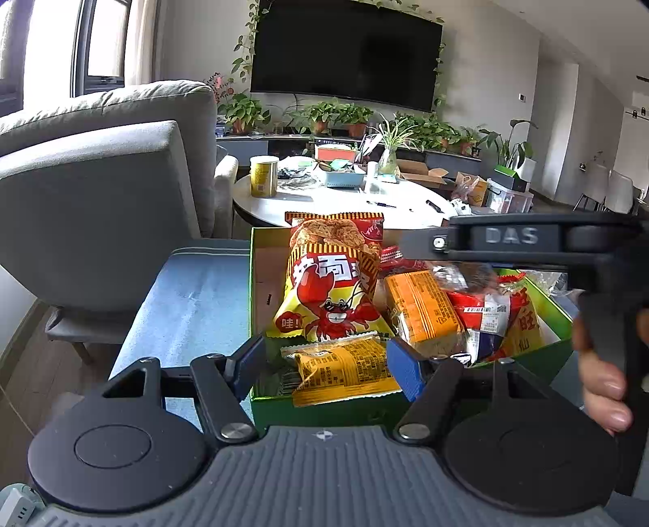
Is the point at <280, 323> or is the yellow packet located at <345, 371> the farther one from the camera?
the point at <280, 323>
Do you think the point at <226, 365> or the point at <569, 161> is closer to the camera?
the point at <226, 365>
